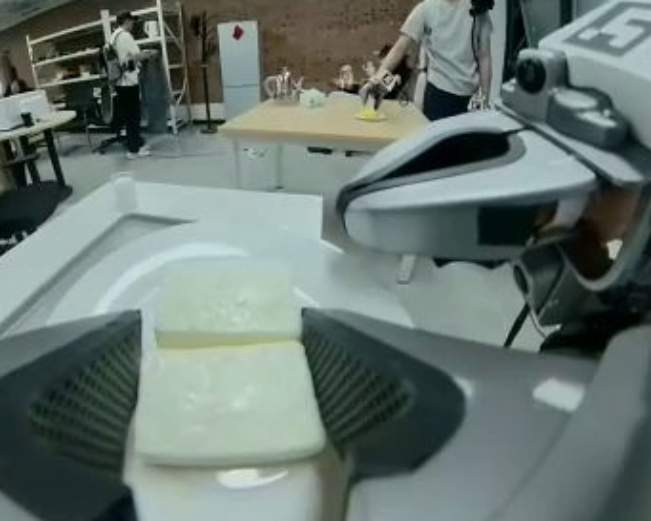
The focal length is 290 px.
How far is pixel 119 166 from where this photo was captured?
7.498ft

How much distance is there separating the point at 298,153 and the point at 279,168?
2.631ft

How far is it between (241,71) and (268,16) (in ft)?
3.10

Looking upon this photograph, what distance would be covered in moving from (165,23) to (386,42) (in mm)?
2924

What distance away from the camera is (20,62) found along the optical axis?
2479mm

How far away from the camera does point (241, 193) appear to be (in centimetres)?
61.1

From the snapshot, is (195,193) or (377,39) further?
(377,39)

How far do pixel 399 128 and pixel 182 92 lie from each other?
3500 mm

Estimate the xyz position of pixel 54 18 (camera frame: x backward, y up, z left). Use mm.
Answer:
(-2171, 3874, 4276)

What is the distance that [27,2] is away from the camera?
1772 millimetres

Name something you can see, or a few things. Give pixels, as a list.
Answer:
- plate [117, 281]
- food [228, 399]

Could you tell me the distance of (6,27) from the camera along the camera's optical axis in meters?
1.97

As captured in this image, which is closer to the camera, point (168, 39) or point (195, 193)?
point (195, 193)

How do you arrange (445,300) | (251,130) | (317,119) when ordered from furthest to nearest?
1. (445,300)
2. (317,119)
3. (251,130)

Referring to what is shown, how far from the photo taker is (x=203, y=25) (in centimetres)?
249.6

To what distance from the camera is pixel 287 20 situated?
9.339 feet

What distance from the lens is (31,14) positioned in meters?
1.96

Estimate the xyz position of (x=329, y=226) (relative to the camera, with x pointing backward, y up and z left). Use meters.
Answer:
(-1.872, 0.213, -0.028)
